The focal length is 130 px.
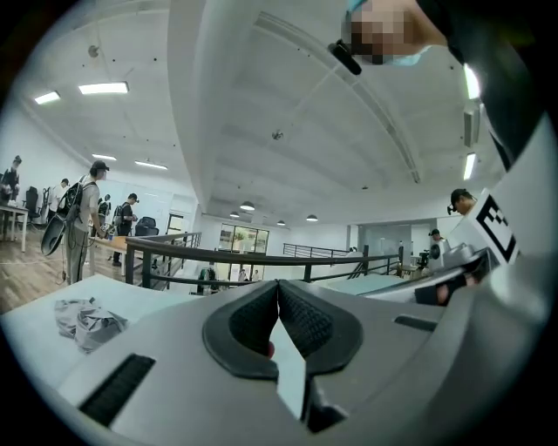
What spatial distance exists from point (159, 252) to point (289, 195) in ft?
20.356

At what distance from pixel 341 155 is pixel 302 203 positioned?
4.203m

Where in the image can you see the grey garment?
(88, 321)

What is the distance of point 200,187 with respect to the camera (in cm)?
293.7

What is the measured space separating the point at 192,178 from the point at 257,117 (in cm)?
189.6

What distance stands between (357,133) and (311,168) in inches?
75.09

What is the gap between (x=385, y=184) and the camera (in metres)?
4.115

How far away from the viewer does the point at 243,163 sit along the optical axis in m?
4.259

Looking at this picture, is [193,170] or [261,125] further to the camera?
[261,125]

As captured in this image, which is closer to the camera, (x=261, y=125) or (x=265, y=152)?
(x=261, y=125)

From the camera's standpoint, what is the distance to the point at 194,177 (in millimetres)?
2328

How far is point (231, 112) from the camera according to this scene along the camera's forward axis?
2.294 metres

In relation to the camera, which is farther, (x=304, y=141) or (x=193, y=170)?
(x=304, y=141)

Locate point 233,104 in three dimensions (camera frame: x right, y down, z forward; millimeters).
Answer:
(-873, -2312, 2094)

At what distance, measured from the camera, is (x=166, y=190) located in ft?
13.474

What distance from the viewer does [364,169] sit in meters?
3.626

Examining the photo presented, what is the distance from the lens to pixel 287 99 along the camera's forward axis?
1.914 metres

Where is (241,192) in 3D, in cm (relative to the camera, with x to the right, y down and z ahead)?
(-181.2, -137.0, 671.7)
